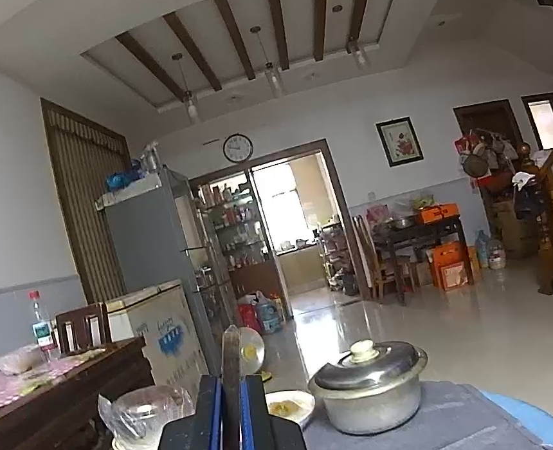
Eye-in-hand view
Can you tell if the surface at x=87, y=224 is more than 4.1 meters away from the camera? True or false?
False
I'd like to know which is nearer the camera: the surface at x=319, y=444 or the surface at x=172, y=2.
The surface at x=319, y=444
Checking: how far is the surface at x=33, y=432 from my camera right now?
Approx. 0.56 meters
